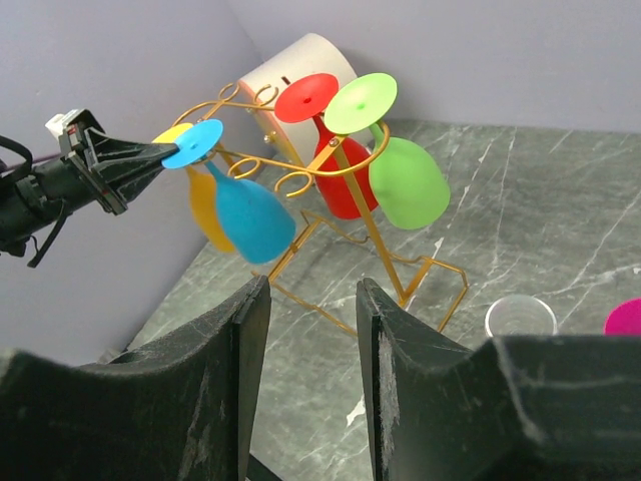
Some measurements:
Query: Camera-wise, the surface at x=432, y=260 or the surface at x=224, y=114, which is closer?
Result: the surface at x=432, y=260
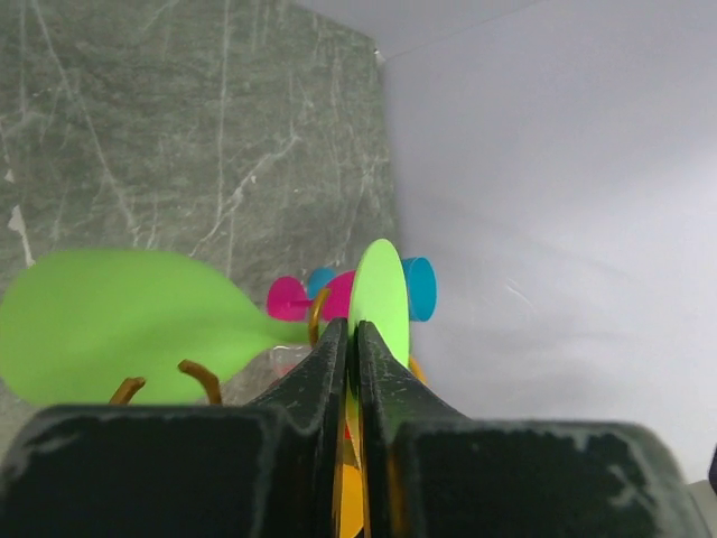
Query: Camera-wise, the surface at x=504, y=406 or the surface at x=224, y=19, which is closer?
Result: the surface at x=224, y=19
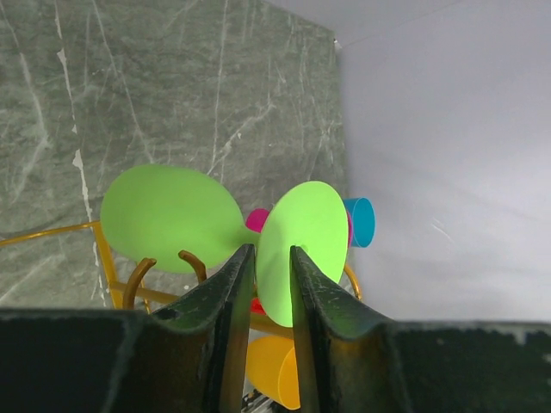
Query: Camera-wise, the surface at x=514, y=145 or the surface at x=102, y=143, which is closer?
Result: the surface at x=102, y=143
